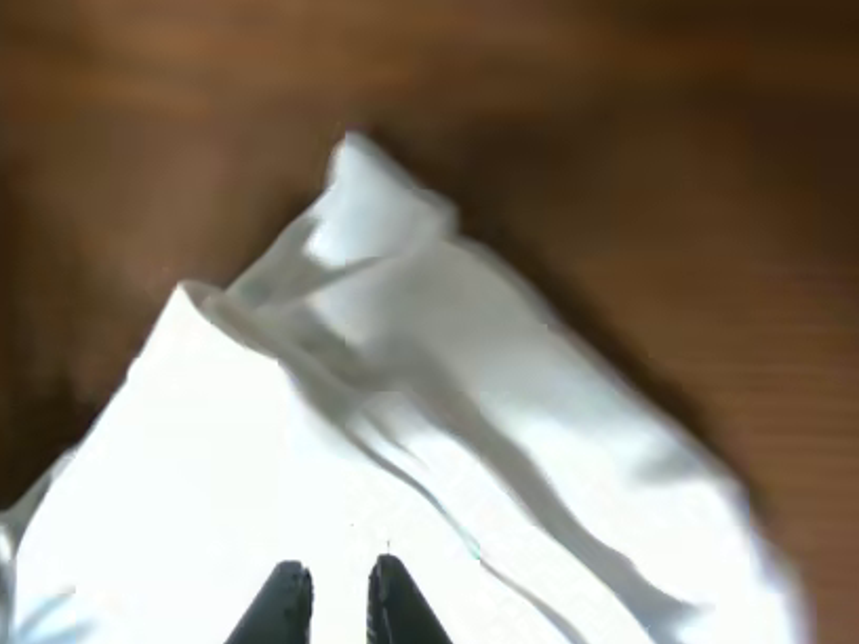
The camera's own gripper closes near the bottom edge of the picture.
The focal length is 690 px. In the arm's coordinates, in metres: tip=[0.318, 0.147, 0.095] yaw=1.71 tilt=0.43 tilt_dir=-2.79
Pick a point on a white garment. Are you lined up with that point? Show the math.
White garment: pixel (367, 409)
Spot straight below the gripper: (371, 488)
Offset right in the picture ≈ -0.002 m
Offset up in the picture ≈ 0.021 m
Picture right, in the arm's axes = (cos(yaw), sin(yaw)) = (cos(1.71), sin(1.71)) = (-0.139, 0.990)
Picture up, in the arm's axes = (-sin(yaw), cos(yaw)) = (-0.990, -0.139)
Move = offset right · picture right + offset up · picture up = -0.002 · (-0.139, 0.990) + 0.021 · (-0.990, -0.139) = (-0.021, -0.005) m
Target = tip + move = (0.318, 0.147) + (-0.021, -0.005) = (0.297, 0.142) m
Distance to move = √((-0.021)² + (-0.005)²) = 0.022 m
Lined up (within 0.02 m)? 0.022 ≥ 0.02, so no
